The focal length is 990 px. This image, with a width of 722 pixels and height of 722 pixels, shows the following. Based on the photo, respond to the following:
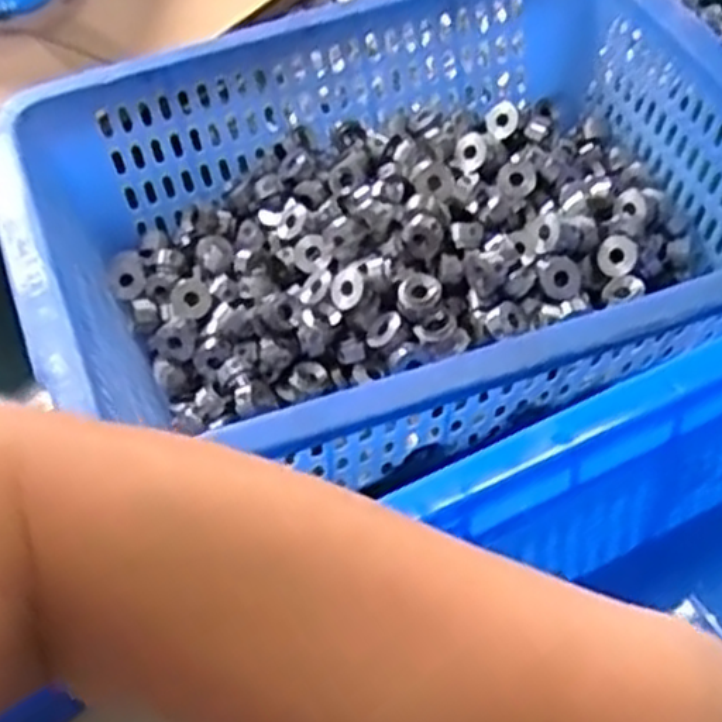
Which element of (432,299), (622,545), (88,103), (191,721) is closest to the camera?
(191,721)

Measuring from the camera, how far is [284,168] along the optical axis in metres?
0.56

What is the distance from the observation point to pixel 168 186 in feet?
1.89

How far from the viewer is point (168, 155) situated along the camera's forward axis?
56.7 cm

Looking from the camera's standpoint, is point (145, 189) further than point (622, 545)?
Yes

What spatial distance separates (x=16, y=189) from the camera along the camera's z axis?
0.48m

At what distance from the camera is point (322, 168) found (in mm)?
562

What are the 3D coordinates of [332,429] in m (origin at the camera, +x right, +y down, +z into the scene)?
(-0.011, 0.026, 0.374)

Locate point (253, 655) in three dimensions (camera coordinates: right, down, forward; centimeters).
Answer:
(-2.9, 7.8, 25.8)

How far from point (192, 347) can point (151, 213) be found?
0.362 feet

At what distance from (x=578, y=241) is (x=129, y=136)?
249 mm

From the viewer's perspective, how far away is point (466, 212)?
0.51 metres

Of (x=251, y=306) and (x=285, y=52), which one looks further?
(x=285, y=52)

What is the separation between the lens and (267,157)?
0.58m

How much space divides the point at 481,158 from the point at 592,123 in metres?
0.08

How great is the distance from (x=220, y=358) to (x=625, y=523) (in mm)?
214

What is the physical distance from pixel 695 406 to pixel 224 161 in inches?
12.43

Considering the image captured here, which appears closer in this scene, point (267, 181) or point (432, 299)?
point (432, 299)

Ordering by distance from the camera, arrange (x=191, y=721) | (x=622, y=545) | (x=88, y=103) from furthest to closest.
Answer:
(x=88, y=103) > (x=622, y=545) > (x=191, y=721)

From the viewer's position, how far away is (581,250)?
0.49 meters

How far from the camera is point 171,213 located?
582 mm

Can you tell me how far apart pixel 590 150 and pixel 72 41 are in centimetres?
33.7

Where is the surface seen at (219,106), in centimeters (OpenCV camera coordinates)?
(-7.8, -14.0, 56.5)
